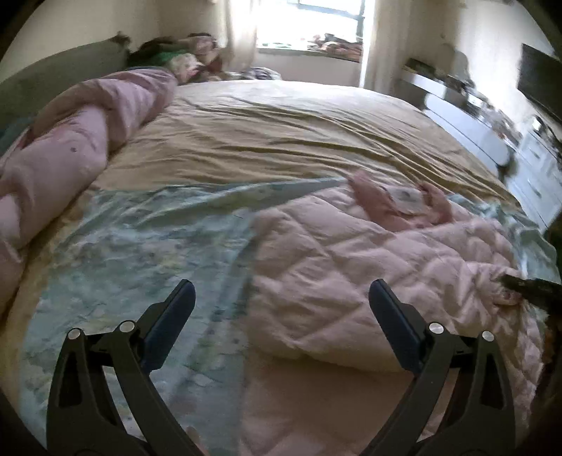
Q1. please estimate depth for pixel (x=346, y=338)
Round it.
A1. The camera is separated from pixel (x=346, y=338) by 18 centimetres.

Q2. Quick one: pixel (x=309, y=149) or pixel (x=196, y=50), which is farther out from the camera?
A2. For pixel (x=196, y=50) versus pixel (x=309, y=149), the deeper object is pixel (x=196, y=50).

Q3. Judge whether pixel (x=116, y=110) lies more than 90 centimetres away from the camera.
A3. no

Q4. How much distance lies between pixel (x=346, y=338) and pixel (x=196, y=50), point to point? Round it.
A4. The vector from pixel (x=346, y=338) to pixel (x=196, y=50) has a length of 206 centimetres.

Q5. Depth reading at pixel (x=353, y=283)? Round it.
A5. The camera depth at pixel (x=353, y=283) is 22 centimetres.

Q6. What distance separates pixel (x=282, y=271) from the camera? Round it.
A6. The camera is separated from pixel (x=282, y=271) by 24 centimetres.

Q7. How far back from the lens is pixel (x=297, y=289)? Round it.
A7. From the lens, pixel (x=297, y=289) is about 22 centimetres away.

